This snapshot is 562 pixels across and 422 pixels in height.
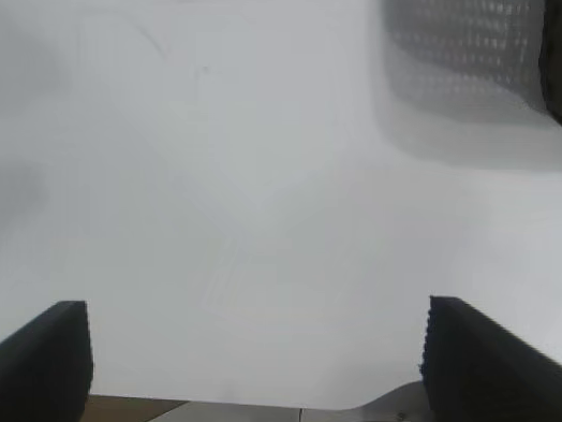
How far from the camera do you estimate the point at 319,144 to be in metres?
0.349

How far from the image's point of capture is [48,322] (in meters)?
0.098

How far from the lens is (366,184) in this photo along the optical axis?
35.1 centimetres

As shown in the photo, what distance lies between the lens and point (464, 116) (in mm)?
354

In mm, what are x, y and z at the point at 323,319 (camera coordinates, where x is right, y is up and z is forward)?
(27, -68, 351)

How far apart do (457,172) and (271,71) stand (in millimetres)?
133

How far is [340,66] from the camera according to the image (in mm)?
349

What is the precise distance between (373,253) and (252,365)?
4.08 inches

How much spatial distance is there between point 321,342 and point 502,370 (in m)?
0.256

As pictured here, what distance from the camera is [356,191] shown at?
1.152 ft

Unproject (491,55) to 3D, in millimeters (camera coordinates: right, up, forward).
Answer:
(132, 98, 354)

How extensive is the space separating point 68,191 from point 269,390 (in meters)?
0.177

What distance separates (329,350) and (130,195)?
15.8 cm

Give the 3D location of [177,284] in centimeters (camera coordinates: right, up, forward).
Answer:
(-6.5, -4.6, 34.5)

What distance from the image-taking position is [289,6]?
1.139 ft

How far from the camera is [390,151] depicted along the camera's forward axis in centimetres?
35.2

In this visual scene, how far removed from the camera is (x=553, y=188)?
357mm

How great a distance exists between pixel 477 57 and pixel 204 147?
181 millimetres
